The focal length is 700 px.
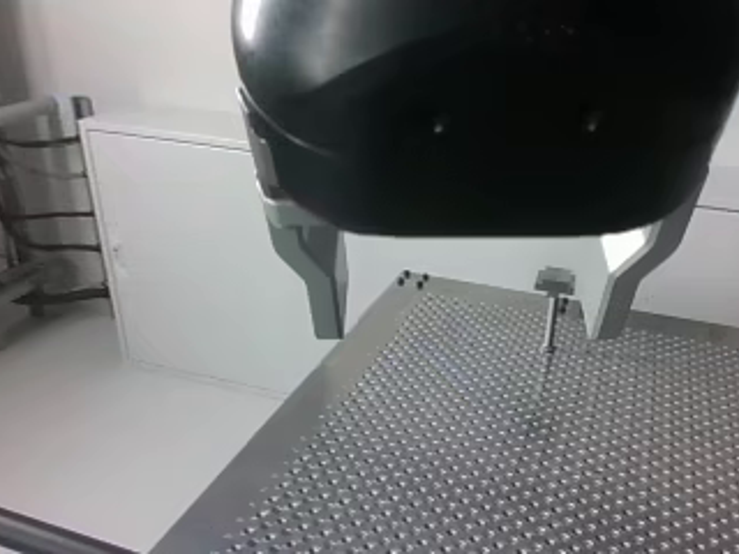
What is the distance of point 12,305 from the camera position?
2.323 metres

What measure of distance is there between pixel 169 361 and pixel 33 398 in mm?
361

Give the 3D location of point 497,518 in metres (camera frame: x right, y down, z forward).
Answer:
(0.112, 0.212, 0.604)

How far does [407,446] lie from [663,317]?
18.48 inches

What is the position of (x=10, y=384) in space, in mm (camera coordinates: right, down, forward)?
(-1000, 301, 2023)

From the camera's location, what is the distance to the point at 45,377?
2.055m

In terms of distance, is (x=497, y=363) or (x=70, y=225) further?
(x=70, y=225)

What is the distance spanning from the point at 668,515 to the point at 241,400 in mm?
1499

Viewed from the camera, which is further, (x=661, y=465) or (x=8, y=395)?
(x=8, y=395)

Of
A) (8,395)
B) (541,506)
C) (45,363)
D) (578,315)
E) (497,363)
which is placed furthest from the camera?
(45,363)

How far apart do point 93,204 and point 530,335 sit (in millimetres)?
1613

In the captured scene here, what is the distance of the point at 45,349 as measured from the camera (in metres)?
2.196

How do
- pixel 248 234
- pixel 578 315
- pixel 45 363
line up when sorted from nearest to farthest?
pixel 578 315
pixel 248 234
pixel 45 363

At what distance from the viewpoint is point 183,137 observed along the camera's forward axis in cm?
174.8

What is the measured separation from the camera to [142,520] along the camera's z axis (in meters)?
1.548

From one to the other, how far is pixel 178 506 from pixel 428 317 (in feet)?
3.055

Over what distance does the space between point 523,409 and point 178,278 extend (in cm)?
136.9

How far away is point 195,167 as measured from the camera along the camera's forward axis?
1.764m

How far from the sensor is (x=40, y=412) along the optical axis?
6.266 feet

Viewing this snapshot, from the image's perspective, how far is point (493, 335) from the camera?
35.44 inches

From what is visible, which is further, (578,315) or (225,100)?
(225,100)

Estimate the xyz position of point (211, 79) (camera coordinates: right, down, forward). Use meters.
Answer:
(-0.405, -0.508, 1.858)

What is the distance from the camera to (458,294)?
1012 millimetres
